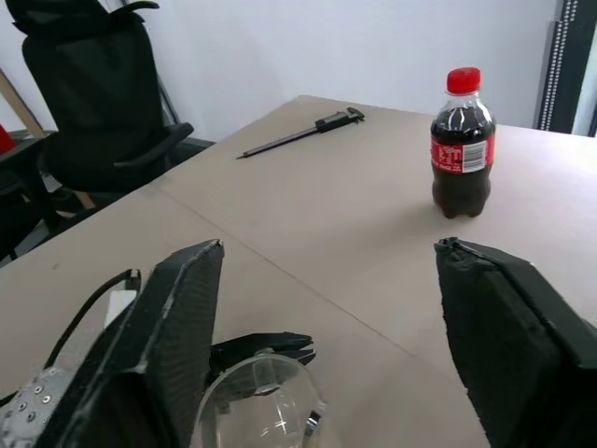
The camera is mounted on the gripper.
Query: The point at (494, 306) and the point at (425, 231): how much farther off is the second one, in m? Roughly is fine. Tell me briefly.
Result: 0.33 metres farther.
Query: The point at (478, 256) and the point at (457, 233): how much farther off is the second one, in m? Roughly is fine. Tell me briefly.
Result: 0.30 metres farther.
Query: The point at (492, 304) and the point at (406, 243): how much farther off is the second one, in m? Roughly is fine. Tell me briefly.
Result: 0.32 metres farther.
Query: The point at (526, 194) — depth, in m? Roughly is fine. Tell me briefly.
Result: It's about 0.40 metres away.
